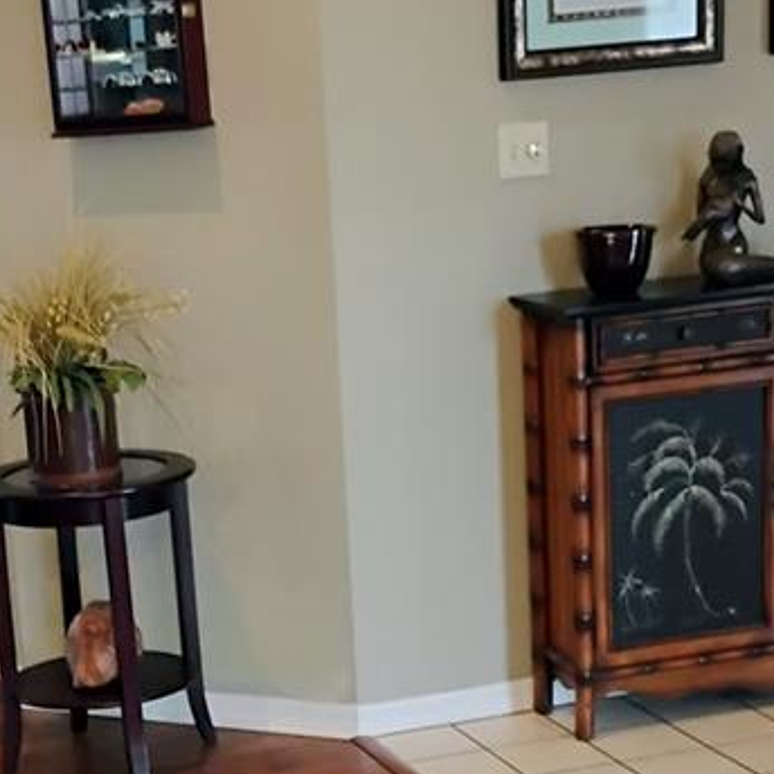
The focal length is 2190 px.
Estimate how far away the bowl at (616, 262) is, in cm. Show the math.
Edges: (576, 253), (654, 253)
Actual size ≈ 16.1 cm
Apparent size = 654 − 576 = 78 px
Distance = focal length × actual size / apparent size = 2190 × 16.1 / 78 = 452.0 cm
